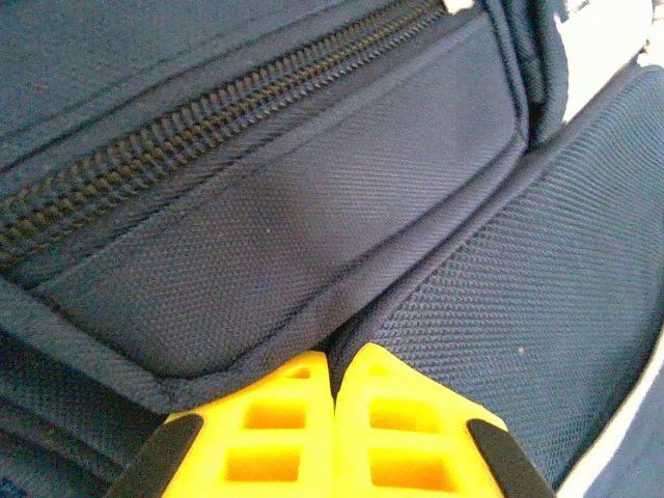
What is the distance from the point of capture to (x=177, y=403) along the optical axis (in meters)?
0.07

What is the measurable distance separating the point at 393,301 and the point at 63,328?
2.66 inches

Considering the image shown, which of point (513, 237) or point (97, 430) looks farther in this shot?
point (513, 237)

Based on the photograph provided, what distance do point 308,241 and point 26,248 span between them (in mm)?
50

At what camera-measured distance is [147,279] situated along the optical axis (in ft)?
0.24

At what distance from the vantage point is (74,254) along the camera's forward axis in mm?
68

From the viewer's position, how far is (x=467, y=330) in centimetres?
11.1

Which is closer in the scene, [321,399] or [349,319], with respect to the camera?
[321,399]

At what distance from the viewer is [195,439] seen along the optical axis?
5.8cm

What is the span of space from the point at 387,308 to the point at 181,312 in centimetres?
4.7

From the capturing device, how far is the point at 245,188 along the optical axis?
0.08 meters

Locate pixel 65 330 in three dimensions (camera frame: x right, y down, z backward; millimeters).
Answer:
(-44, 14, -67)

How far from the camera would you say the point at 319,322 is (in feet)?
0.28

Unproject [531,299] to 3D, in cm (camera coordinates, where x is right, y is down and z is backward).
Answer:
(6.3, 1.6, -12.6)

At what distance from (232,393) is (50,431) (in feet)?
0.12

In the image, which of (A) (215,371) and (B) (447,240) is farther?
(B) (447,240)

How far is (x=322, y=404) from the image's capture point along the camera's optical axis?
0.07 m
